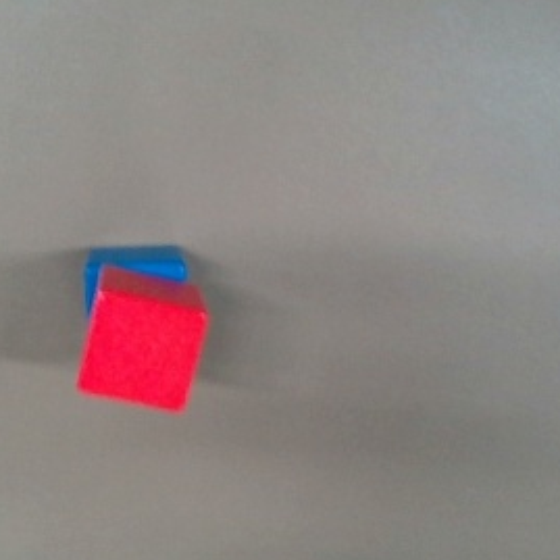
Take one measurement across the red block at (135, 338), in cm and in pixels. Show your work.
Real size: about 5.1 cm
Opposite edges: (89, 328), (201, 353)
Size in the image = sqrt((201 - 89)^2 + (353 - 328)^2) = 115 px
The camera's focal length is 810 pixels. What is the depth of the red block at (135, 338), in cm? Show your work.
Depth = focal length * real size / size in the image = 810 * 5.1 / 115 = 35.9 cm
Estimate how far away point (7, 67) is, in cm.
40.8
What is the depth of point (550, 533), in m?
0.524
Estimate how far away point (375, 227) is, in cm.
45.4
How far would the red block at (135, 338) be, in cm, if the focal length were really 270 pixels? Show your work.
Depth = focal length * real size / size in the image = 270 * 5.1 / 115 = 12.0 cm
